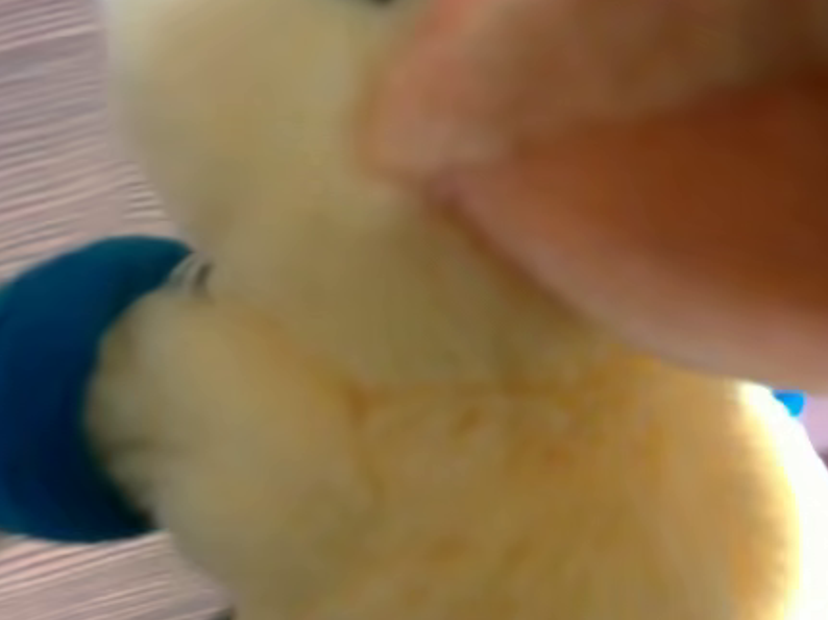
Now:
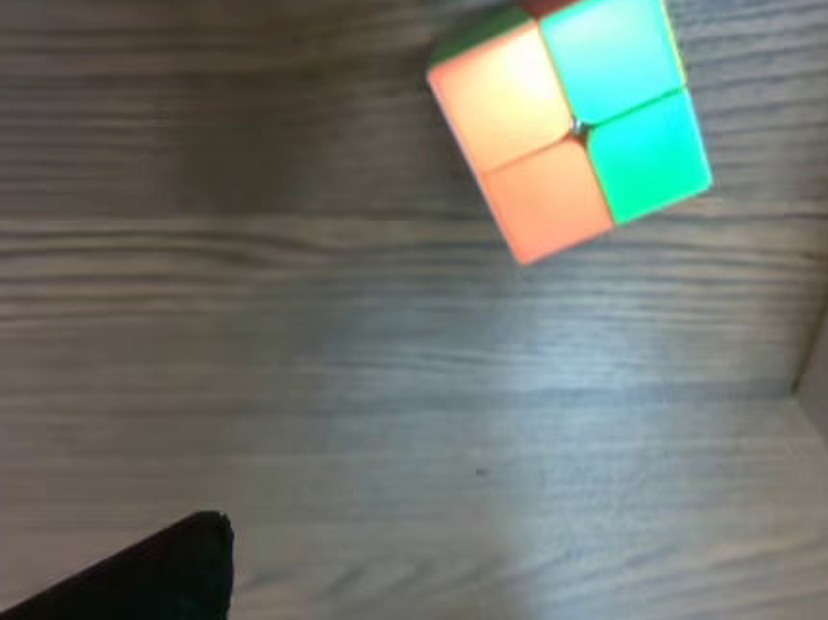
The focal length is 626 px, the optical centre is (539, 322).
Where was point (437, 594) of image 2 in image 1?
out of view
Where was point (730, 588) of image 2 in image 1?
out of view
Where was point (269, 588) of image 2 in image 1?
out of view
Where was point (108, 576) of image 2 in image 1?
on the gripper
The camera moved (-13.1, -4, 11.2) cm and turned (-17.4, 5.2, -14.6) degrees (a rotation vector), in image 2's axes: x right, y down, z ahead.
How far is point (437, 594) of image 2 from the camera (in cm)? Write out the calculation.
Same point in image 1: out of view, so can't triangulate
Depth ≈ 29.2 cm
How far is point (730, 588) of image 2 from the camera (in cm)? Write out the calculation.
Same point in image 1: out of view, so can't triangulate
Depth ≈ 31.1 cm
